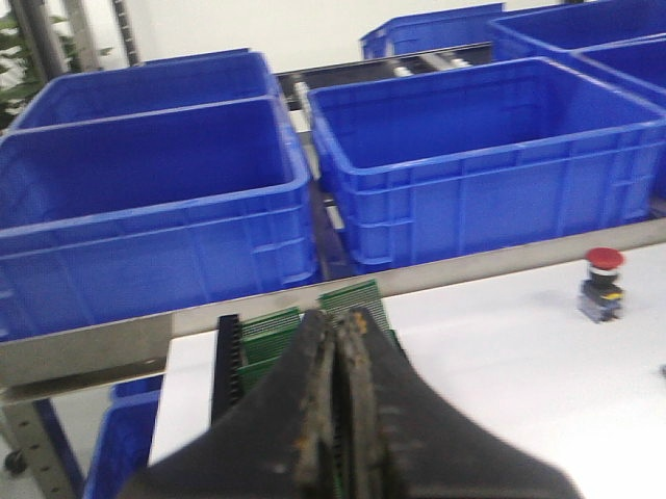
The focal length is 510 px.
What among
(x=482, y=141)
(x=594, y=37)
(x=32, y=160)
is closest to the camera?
(x=32, y=160)

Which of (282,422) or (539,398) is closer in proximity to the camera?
(282,422)

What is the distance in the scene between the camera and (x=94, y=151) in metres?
0.81

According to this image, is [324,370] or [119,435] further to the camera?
[119,435]

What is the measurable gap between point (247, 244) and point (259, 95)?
60.5 centimetres

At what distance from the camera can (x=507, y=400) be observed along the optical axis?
479mm

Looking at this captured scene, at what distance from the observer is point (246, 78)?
110.3cm

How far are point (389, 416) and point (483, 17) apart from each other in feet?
6.42

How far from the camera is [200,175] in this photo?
0.86 metres

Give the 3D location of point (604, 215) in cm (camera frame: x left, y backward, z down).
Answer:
(-36.1, -68.7, -1.4)

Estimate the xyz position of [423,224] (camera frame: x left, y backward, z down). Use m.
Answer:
(-0.111, -0.637, -0.003)

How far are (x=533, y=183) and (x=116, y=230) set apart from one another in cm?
49.4

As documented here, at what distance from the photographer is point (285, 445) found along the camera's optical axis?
0.212 ft

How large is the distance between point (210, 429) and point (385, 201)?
545mm

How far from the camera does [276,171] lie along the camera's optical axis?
88.4cm

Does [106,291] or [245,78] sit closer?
[106,291]

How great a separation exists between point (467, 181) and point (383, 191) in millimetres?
105

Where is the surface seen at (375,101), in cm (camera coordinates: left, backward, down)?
(-6.9, -85.3, -20.9)

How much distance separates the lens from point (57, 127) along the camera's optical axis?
788 millimetres

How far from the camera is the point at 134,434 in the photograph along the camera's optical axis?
1049 mm

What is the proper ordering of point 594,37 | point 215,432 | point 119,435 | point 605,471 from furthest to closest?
point 594,37 > point 119,435 > point 605,471 > point 215,432

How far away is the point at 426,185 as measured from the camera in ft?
1.99

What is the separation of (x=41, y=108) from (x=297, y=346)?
3.284 feet
